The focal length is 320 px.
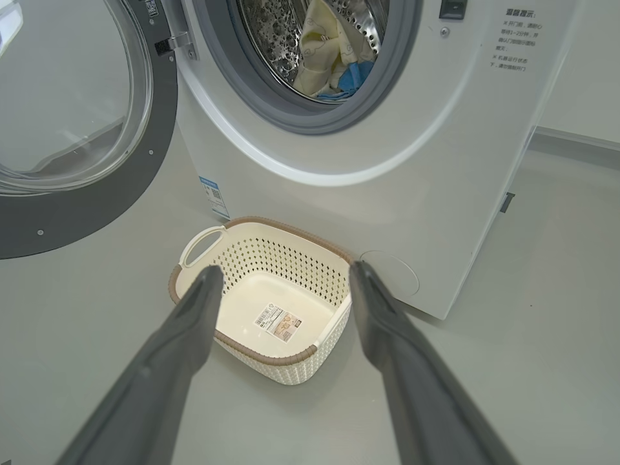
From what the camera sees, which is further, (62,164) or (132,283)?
(132,283)

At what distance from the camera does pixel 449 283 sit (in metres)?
0.490

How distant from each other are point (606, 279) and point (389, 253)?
0.447 metres

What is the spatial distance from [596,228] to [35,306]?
1.251 m

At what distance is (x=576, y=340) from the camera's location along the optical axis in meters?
0.548

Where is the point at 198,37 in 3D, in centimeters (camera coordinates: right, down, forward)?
(-17.3, -30.4, 48.2)

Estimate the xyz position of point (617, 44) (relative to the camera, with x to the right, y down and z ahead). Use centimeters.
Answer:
(65.1, -39.8, 68.5)

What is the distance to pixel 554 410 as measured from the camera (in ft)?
1.559

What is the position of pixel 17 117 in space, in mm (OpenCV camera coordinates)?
(-368, -145, 366)

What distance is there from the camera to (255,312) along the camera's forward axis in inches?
24.28

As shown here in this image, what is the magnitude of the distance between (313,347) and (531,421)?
0.342 meters

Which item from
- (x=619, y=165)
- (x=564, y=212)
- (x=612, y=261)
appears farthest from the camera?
(x=619, y=165)

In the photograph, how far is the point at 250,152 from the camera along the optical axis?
0.575 metres

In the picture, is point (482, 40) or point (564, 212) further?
point (564, 212)

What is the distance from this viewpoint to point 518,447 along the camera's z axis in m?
0.444

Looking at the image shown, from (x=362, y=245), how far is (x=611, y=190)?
0.689 m

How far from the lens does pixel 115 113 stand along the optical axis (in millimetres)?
456

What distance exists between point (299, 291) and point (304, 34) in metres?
0.449

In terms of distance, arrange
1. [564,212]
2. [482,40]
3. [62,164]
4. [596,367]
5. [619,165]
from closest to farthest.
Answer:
[482,40]
[62,164]
[596,367]
[564,212]
[619,165]

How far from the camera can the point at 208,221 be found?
0.826 metres

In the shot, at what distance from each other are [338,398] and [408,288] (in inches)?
8.29

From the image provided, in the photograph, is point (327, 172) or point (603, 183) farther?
point (603, 183)

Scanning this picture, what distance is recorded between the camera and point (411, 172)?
40.4 cm
